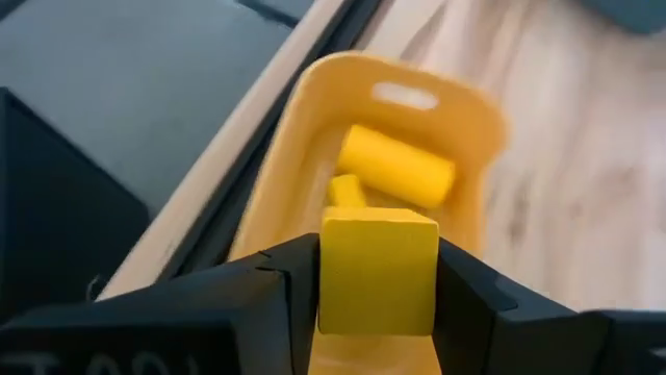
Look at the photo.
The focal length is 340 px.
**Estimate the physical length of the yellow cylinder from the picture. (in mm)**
61 mm

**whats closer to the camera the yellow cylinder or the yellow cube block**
The yellow cube block

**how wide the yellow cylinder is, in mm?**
29 mm

